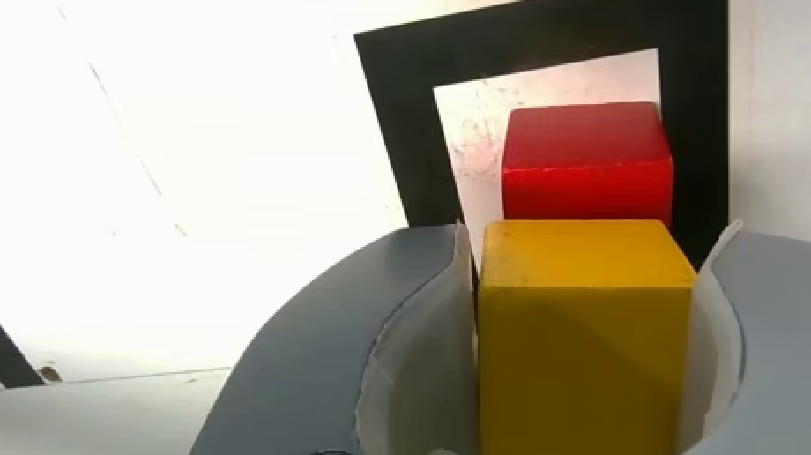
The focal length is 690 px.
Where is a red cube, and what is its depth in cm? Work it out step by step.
Location: (596, 161)
Opposite edges: (502, 157), (673, 164)
Apparent size = √((673 - 502)² + (164 - 157)²) = 171 px
Real size ≈ 4.0 cm
Distance from the camera = focal length × real size / apparent size = 690 × 4.0 / 171 = 16.1 cm
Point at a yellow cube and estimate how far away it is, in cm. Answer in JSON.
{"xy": [584, 298], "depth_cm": 11.4}
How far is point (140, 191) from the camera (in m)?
0.221
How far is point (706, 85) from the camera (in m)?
0.184
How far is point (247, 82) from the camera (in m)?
0.196
